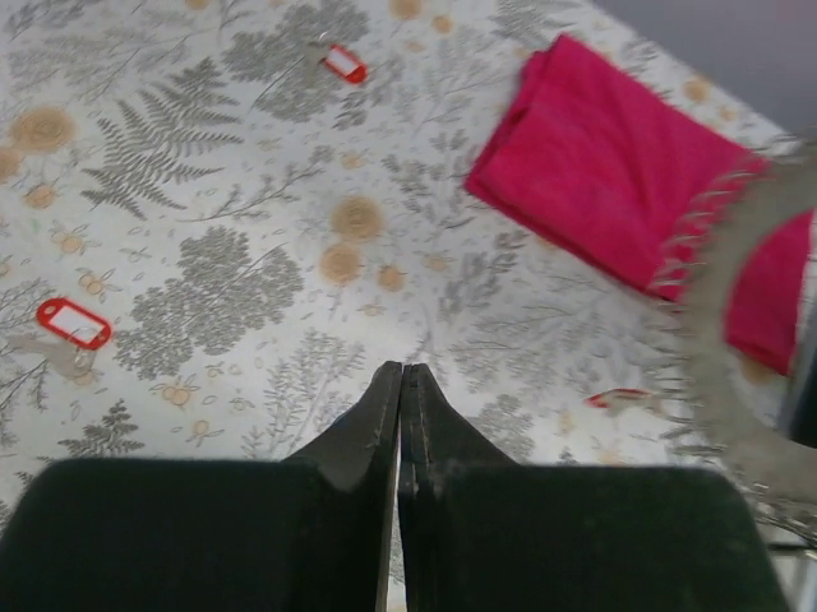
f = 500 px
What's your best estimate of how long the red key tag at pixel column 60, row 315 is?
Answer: Approx. 4.9 cm
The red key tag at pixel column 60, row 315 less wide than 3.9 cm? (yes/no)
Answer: Yes
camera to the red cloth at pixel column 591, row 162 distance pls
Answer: Approx. 42.4 cm
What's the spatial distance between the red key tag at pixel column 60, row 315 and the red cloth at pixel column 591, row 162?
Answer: Approx. 41.7 cm
